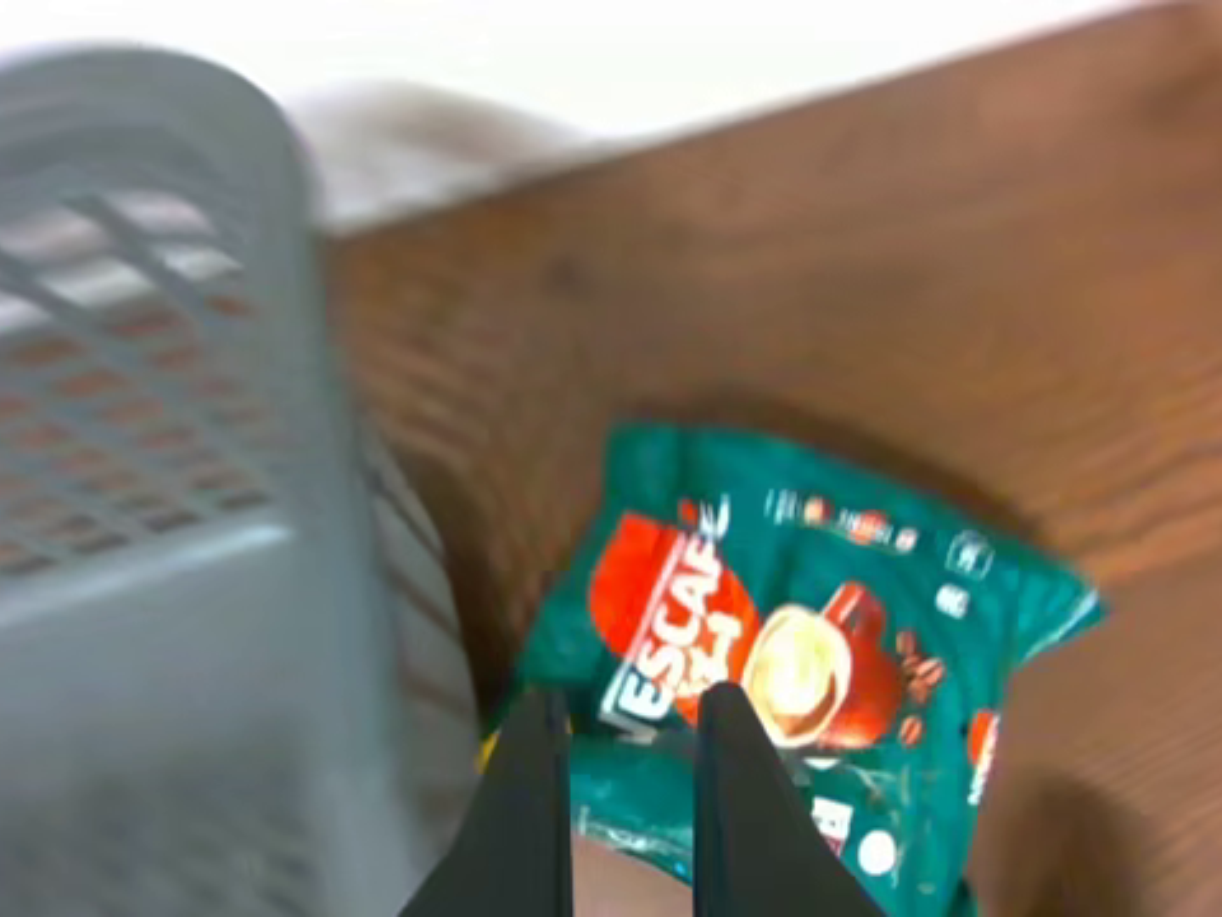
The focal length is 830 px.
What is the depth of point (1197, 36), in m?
0.536
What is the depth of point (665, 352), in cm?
48.2
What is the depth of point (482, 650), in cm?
42.8
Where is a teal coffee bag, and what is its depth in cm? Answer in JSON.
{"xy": [772, 574], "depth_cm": 37.3}
